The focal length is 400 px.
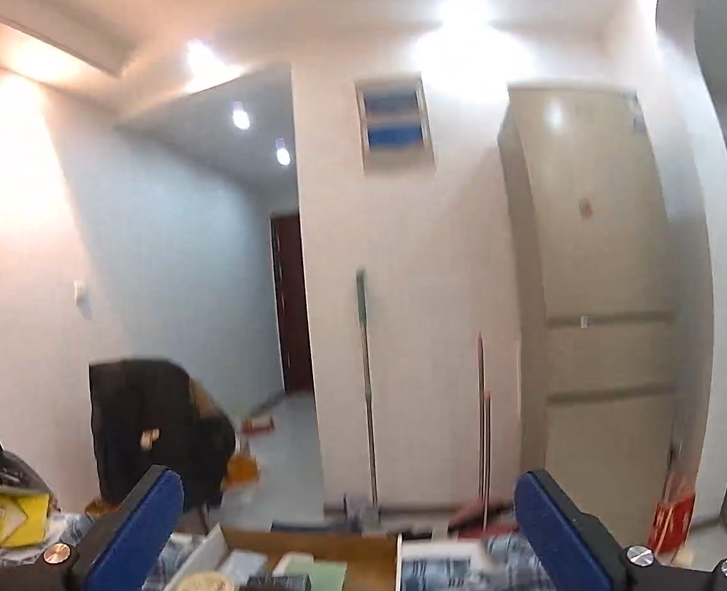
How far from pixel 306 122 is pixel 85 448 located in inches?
81.30

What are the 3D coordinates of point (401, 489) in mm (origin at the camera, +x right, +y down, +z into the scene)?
(189, 897, 1680)

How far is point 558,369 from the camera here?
44.70 inches

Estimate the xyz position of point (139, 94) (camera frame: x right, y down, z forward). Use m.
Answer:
(-1.335, -1.308, 1.927)

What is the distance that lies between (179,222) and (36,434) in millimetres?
1925

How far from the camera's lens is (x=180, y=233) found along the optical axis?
9.274ft

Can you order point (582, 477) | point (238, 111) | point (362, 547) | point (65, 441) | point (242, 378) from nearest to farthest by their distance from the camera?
point (362, 547)
point (582, 477)
point (65, 441)
point (238, 111)
point (242, 378)

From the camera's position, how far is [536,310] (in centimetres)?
127.3

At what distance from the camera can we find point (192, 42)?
159.9 centimetres

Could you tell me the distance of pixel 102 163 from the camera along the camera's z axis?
1973 millimetres

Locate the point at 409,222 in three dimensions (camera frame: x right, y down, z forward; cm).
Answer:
(20.3, -32.5, 171.6)

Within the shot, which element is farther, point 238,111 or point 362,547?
point 238,111

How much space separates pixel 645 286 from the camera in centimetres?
106.8

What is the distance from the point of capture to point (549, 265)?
1.146 m

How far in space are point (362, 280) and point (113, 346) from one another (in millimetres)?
1536

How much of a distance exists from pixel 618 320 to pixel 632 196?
422 mm

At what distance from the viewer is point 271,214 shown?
4.624m

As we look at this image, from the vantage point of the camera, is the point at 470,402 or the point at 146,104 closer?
the point at 470,402

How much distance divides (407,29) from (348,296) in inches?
57.17

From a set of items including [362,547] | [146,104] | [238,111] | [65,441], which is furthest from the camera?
[238,111]

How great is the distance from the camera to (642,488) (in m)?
1.052

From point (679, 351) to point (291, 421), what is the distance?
319.4 cm

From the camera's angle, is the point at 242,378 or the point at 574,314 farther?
the point at 242,378
